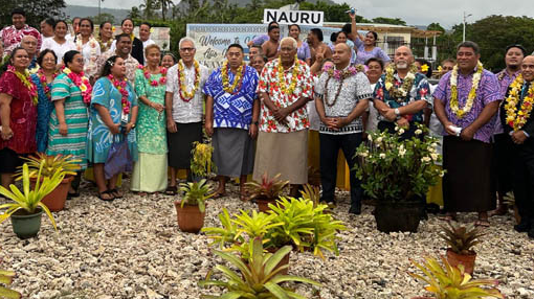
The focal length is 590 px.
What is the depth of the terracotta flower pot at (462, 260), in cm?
465.6
